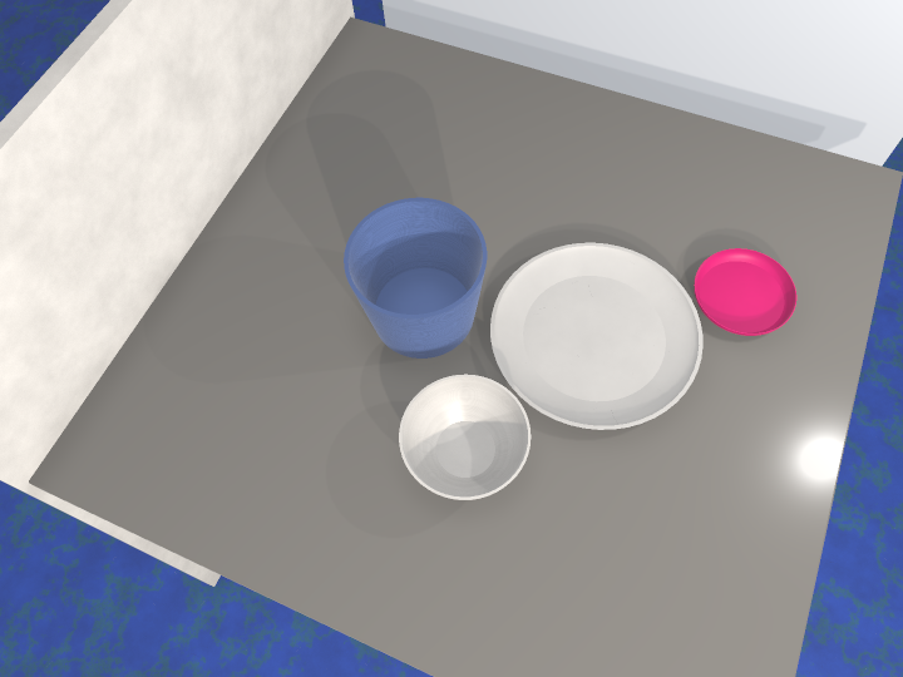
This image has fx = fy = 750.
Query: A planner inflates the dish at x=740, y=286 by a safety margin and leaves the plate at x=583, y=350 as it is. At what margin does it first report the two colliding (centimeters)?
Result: 0.6 centimetres
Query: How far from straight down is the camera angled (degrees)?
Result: 27°
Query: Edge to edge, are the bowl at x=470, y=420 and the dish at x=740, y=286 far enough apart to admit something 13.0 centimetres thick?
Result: yes
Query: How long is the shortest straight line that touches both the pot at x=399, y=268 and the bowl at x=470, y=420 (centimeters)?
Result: 4.5 centimetres
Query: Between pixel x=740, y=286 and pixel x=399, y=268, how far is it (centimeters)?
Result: 40.9 centimetres
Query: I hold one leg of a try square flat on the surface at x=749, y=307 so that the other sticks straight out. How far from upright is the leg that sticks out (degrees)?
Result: 0°
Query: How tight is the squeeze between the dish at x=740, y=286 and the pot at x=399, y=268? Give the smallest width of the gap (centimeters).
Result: 25.5 centimetres
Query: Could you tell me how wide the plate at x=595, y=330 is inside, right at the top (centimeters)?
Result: 23.2 centimetres
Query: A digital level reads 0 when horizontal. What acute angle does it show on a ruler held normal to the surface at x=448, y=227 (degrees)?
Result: 7°
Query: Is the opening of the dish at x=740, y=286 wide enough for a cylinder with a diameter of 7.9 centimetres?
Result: yes
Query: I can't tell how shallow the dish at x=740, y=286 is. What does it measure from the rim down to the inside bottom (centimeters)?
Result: 1.4 centimetres
